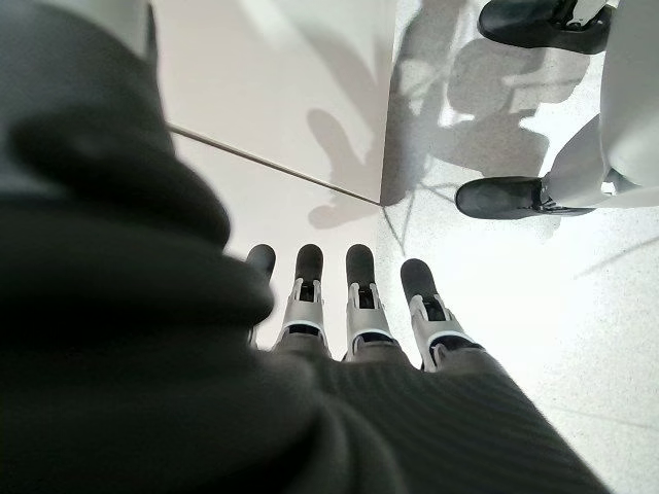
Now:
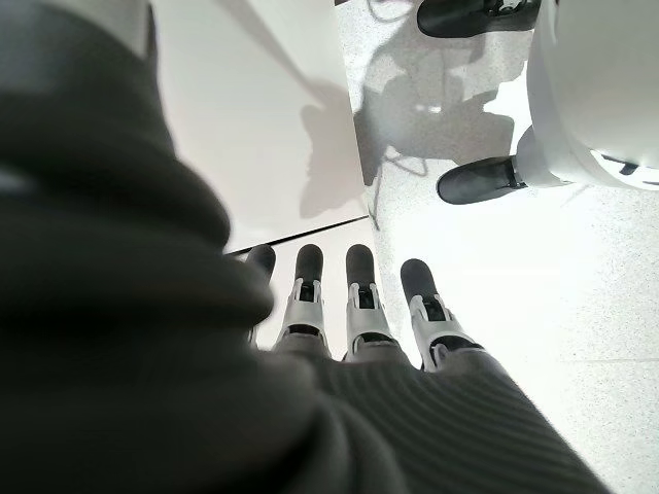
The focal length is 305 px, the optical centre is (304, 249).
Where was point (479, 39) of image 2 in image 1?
[538, 52]
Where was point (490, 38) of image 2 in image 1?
[549, 54]
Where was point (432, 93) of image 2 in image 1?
[476, 97]
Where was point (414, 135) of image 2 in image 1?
[446, 136]
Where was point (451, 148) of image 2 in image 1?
[481, 158]
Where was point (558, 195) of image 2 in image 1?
[579, 231]
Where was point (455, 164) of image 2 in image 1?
[481, 175]
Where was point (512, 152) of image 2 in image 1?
[541, 174]
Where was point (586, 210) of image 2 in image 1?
[604, 253]
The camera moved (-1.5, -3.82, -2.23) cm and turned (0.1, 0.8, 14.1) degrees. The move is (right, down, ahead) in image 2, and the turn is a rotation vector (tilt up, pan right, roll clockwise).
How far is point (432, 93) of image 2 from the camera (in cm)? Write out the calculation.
Same point in image 1: (476, 97)
Lens distortion: small
Corrected for the turn = (476, 97) rotated by (-0.1, -0.8, -14.1) degrees = (429, 62)
Parallax in y = 62 - 93 = -31 px
Pixels from centre = 62 - 249 = -187 px
Depth = (focal length * move down - pixels from centre * move ahead) / parallax = (305 * (-3.82) - (-187) * (-2.23)) / (-31) = (-1165.1 - 417.01) / (-31) = -1582.11 / (-31) = 51.0 cm
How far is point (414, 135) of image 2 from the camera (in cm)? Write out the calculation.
Same point in image 1: (446, 136)
Lens distortion: small
Corrected for the turn = (446, 136) rotated by (-0.1, -0.8, -14.1) degrees = (409, 107)
Parallax in y = 107 - 135 = -28 px
Pixels from centre = 107 - 249 = -142 px
Depth = (focal length * move down - pixels from centre * move ahead) / parallax = (305 * (-3.82) - (-142) * (-2.23)) / (-28) = (-1165.1 - 316.66) / (-28) = -1481.76 / (-28) = 52.9 cm
